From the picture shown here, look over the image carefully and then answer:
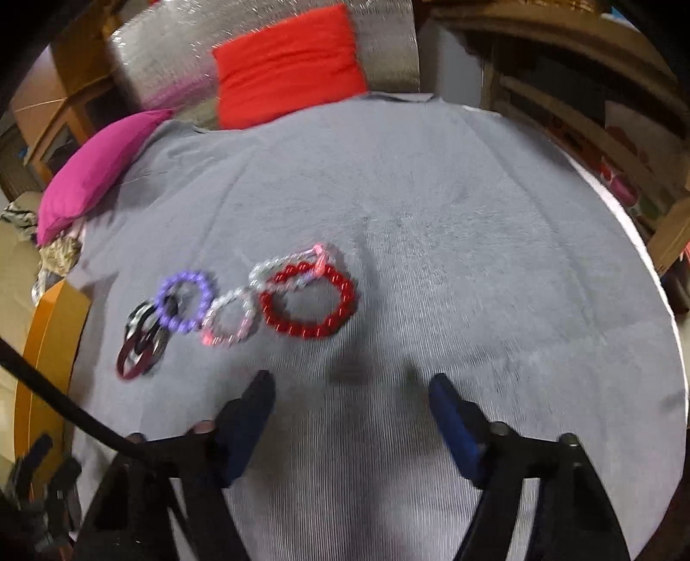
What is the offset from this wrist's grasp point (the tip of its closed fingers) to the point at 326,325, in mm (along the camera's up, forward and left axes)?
(23, 36, 15)

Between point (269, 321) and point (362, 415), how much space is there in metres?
0.087

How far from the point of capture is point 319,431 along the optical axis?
0.136 meters

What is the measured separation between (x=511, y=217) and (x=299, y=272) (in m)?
0.185

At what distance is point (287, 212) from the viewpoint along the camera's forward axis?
235 mm

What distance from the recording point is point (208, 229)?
25.2 centimetres

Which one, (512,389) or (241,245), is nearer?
(512,389)

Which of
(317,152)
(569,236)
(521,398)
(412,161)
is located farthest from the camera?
(317,152)

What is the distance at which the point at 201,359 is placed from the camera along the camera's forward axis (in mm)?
170

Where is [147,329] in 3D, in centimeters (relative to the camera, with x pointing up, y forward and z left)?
(-2.2, 18.8, 18.1)

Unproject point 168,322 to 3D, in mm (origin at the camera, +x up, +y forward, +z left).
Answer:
(-14, 177, 144)

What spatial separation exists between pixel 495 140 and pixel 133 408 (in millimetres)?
496

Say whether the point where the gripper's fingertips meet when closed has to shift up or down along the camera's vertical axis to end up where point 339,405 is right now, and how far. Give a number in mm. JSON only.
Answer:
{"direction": "down", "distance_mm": 20}

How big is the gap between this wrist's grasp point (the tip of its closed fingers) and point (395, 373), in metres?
0.032

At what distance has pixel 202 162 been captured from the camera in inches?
14.92

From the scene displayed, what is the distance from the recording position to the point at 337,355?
158mm

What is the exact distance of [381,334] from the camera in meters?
0.161

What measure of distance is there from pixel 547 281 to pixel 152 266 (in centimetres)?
38.9

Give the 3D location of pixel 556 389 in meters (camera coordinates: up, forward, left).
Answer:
(-0.052, 0.120, -0.128)

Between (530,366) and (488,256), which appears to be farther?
(488,256)

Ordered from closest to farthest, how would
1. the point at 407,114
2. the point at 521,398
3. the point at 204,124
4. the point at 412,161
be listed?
1. the point at 521,398
2. the point at 412,161
3. the point at 407,114
4. the point at 204,124

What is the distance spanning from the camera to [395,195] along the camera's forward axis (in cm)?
22.4

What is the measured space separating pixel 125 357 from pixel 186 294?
3.43 inches

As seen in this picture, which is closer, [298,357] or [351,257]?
[298,357]

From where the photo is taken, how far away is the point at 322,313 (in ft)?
0.571

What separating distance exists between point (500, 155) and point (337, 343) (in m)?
0.286

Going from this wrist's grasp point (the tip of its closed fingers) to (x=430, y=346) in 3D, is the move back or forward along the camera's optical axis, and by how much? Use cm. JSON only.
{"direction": "forward", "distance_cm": 2.3}
